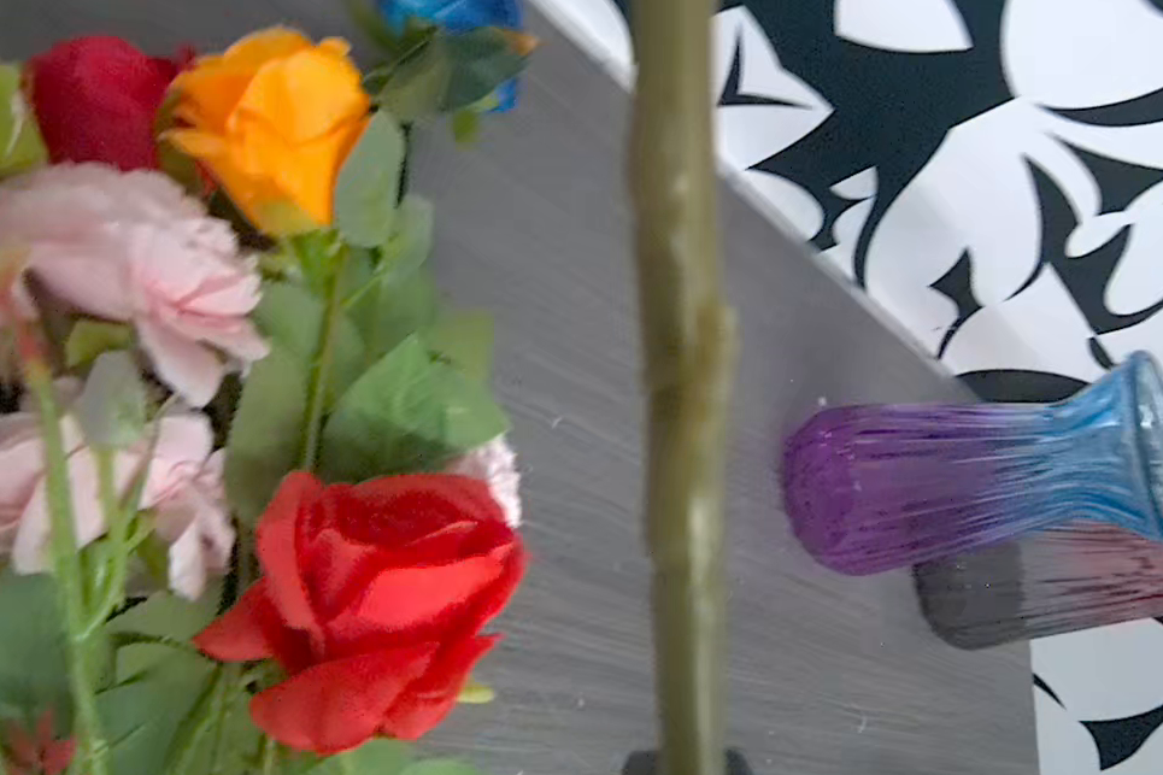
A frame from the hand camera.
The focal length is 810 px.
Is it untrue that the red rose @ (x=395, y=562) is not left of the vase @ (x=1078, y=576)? yes
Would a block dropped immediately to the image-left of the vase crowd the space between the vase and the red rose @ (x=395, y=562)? yes
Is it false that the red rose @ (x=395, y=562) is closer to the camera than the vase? no
